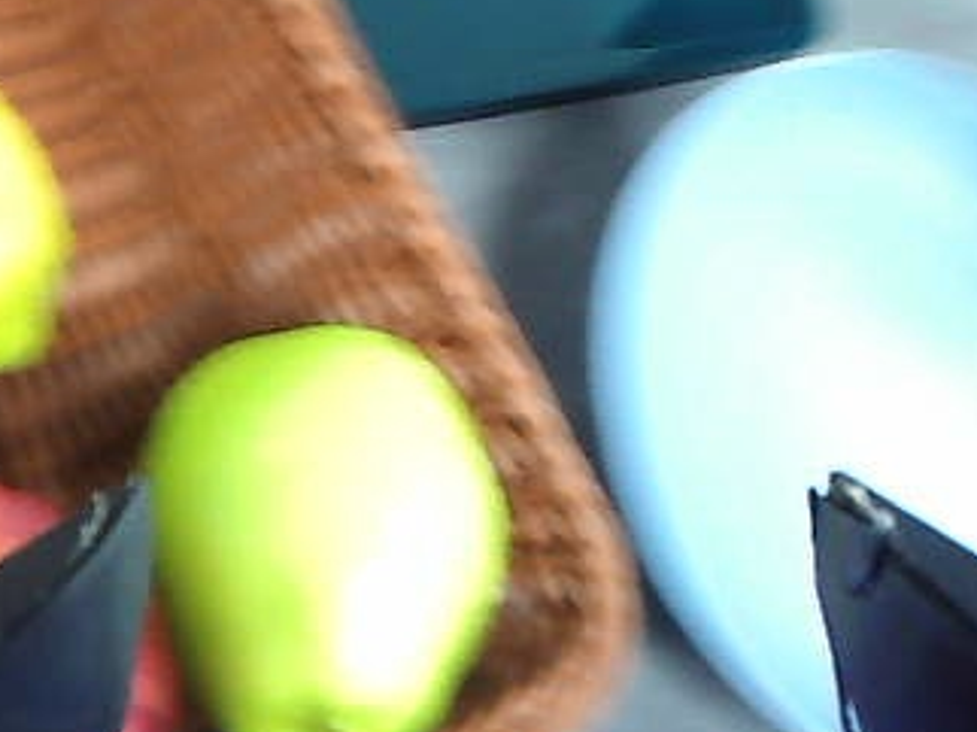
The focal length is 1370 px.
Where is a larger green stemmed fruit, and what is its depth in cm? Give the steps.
Position in the image: (332, 523)
Opposite edges: (218, 726), (413, 348)
Size in pixels = √((413 − 218)² + (726 − 348)²) = 425 px
Real size ≈ 8.0 cm
Distance = focal length × real size ÷ size in pixels = 1370 × 8.0 ÷ 425 = 25.8 cm
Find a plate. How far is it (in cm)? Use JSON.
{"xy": [851, 244], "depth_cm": 49.3}
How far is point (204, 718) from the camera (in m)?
0.271
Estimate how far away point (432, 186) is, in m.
0.405
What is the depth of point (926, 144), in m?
0.504
